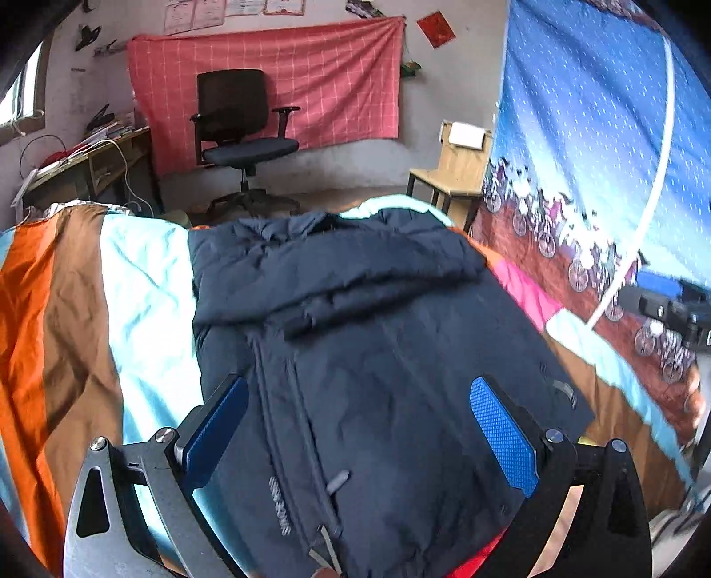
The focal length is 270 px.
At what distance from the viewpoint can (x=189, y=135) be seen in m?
1.207

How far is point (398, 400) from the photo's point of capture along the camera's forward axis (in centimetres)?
27.6

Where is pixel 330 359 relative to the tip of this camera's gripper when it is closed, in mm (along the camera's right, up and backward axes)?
(-30, -34, -174)

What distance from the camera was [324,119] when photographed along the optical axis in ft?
5.309

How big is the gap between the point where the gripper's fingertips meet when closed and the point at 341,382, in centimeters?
16.4

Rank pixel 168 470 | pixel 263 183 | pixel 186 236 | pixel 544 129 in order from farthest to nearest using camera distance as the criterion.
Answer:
pixel 263 183 > pixel 544 129 > pixel 186 236 > pixel 168 470

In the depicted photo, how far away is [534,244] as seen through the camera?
36.75 inches

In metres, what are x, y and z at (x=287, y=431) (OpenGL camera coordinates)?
(-0.069, -0.131, -0.240)

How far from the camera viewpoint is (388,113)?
1765 mm

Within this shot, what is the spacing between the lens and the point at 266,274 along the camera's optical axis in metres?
0.349

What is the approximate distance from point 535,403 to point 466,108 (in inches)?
106.20

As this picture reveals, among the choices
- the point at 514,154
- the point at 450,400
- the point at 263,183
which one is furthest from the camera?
the point at 263,183

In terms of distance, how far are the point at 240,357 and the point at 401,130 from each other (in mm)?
2254

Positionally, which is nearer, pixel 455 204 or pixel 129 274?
pixel 129 274

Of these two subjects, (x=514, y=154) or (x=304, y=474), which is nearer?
(x=304, y=474)

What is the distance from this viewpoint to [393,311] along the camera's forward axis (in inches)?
14.82

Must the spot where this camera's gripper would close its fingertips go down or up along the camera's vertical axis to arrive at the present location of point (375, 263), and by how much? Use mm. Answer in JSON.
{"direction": "up", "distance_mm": 83}

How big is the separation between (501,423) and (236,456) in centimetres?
23.8

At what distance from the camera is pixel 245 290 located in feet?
1.093

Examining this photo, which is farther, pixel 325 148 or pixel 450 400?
pixel 325 148

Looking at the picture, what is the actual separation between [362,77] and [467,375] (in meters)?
2.085

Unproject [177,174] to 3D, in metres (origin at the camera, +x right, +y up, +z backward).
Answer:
(-1.194, 0.828, -1.373)

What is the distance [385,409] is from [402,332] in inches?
4.63

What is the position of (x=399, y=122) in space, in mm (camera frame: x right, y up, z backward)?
(345, 1450, -1873)

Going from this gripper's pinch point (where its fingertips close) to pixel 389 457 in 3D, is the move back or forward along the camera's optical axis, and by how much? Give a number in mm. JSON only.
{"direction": "forward", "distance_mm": 90}

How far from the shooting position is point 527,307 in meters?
0.474

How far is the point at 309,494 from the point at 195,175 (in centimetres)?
190.9
